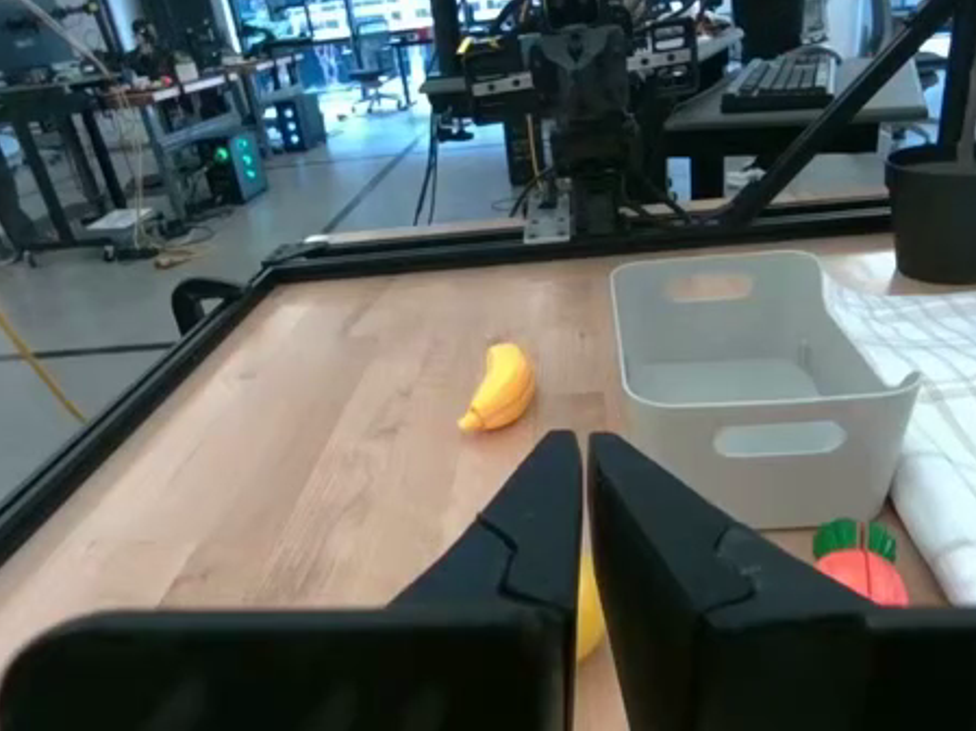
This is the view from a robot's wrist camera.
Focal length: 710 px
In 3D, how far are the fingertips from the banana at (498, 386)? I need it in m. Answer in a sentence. Distance from the claw tips to the banana at (498, 386) is estimated at 0.356 metres.
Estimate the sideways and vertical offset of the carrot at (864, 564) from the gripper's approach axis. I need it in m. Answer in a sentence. The in-plane displacement from the gripper axis to the carrot at (864, 564) amounts to 0.125 metres right and 0.121 metres down.
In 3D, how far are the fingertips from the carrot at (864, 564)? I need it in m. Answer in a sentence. Distance from the claw tips to the carrot at (864, 564) is estimated at 0.221 metres.
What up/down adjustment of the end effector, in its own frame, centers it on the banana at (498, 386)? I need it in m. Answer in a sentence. The up/down move of the end effector in its own frame that lines it up with the banana at (498, 386) is 0.127 metres down.
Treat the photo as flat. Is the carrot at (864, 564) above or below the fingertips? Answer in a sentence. The carrot at (864, 564) appears below the fingertips in the photo.
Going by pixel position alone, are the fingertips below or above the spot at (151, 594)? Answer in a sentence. The fingertips appear above the spot at (151, 594) in the image.
